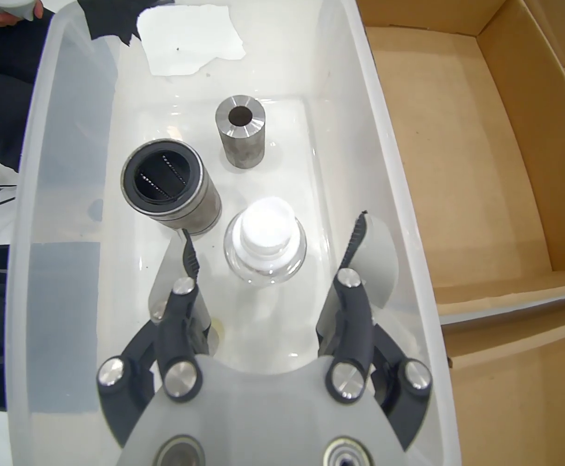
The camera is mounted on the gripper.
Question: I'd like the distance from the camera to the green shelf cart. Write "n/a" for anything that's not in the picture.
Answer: n/a

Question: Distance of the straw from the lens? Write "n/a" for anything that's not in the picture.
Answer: n/a

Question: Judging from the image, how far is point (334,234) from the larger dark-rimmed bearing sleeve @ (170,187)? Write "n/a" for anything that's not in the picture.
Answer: approx 14.3 centimeters

